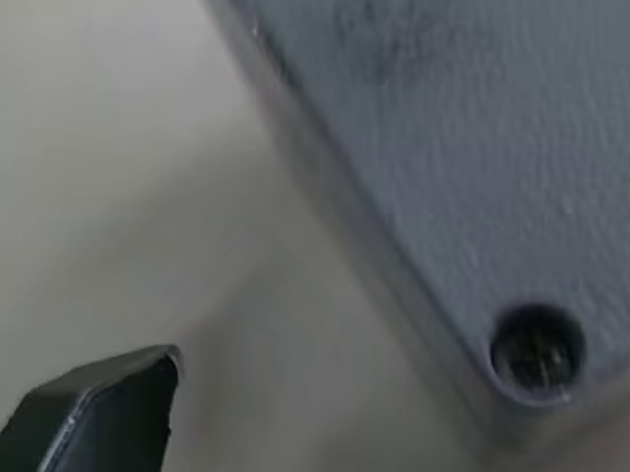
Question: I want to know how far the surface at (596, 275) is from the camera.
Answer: About 6.8 centimetres from the camera.

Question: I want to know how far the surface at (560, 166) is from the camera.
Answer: About 7.2 centimetres from the camera.

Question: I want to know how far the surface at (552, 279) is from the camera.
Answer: About 6.8 centimetres from the camera.

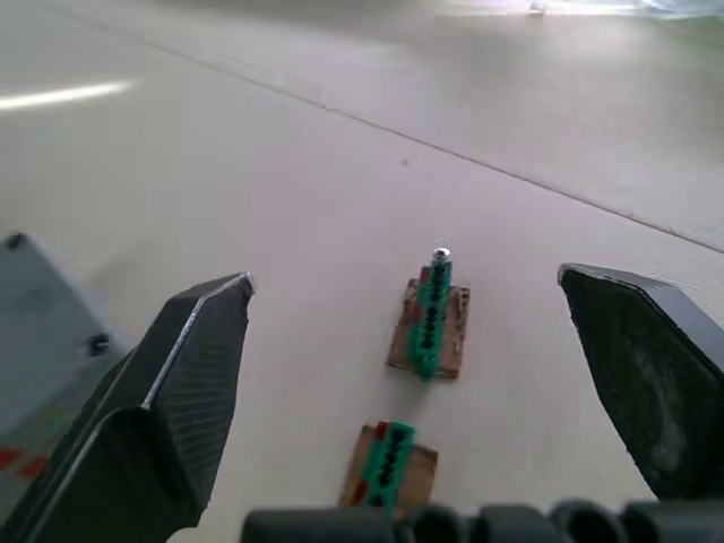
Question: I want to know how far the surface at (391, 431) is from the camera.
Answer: About 14.2 centimetres from the camera.

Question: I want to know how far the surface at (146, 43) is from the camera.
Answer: About 36.8 centimetres from the camera.

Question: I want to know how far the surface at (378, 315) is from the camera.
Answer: About 18.3 centimetres from the camera.

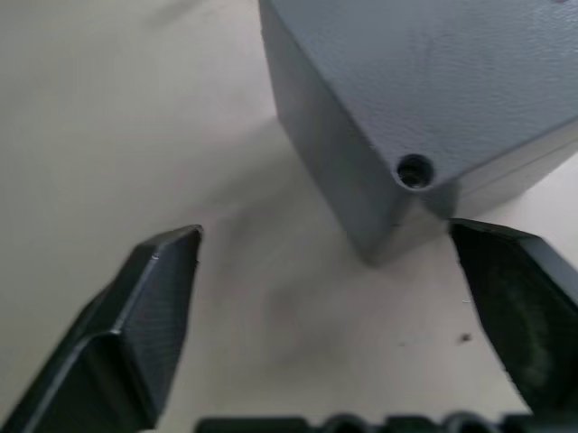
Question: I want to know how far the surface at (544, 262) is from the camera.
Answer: About 6.6 centimetres from the camera.

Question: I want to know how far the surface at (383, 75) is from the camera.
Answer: About 7.8 centimetres from the camera.

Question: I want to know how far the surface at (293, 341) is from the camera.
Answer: About 10.9 centimetres from the camera.

